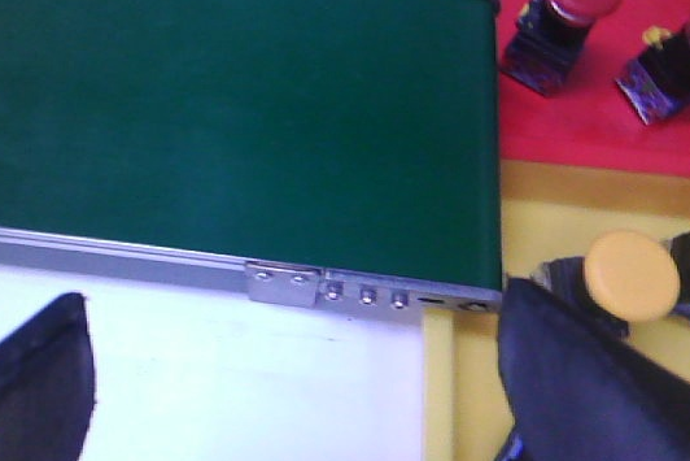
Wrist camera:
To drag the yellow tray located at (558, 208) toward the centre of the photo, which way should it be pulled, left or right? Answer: Left
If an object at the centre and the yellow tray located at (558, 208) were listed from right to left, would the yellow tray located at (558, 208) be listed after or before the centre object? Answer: Before
